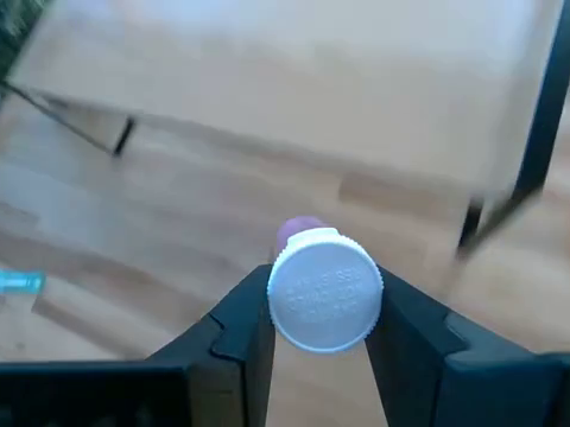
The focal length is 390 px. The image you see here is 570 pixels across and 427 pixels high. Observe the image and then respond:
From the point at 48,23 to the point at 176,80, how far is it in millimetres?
160

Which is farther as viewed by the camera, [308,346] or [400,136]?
[400,136]

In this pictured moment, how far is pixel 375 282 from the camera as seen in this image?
3.43 inches

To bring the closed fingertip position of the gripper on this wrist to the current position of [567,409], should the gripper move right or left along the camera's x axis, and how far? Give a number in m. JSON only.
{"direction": "right", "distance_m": 0.017}

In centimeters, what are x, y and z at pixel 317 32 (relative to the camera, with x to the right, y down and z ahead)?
(2.2, -12.4, 26.5)

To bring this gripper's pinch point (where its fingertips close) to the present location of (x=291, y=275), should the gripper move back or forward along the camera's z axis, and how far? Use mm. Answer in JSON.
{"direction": "back", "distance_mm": 22}

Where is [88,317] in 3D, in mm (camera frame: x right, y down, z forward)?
(-212, 112, 413)

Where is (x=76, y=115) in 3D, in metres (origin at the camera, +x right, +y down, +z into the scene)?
(-0.274, -0.129, 0.505)

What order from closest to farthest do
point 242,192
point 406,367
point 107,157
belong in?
point 406,367 → point 242,192 → point 107,157

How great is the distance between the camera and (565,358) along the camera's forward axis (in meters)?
0.038

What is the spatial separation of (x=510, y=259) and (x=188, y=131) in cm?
28.7

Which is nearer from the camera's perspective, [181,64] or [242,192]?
[181,64]

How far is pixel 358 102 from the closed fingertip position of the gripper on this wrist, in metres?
0.163

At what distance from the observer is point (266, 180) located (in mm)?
408

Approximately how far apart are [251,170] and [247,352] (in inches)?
14.24

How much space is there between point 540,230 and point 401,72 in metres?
0.203

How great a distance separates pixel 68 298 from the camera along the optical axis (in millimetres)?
427

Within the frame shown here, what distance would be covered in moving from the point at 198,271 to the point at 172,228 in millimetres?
59

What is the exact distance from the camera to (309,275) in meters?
0.086

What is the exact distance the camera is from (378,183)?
37.8 centimetres

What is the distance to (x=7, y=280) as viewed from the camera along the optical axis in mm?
445

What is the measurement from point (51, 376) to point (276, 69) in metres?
0.256

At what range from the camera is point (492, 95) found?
0.724 ft

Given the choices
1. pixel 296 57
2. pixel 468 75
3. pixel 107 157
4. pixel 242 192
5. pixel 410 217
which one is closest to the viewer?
pixel 468 75

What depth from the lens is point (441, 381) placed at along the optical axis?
6.1 centimetres

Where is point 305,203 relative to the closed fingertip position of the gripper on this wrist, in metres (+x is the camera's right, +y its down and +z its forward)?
(0.011, -0.029, 0.281)

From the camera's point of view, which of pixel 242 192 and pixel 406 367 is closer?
pixel 406 367
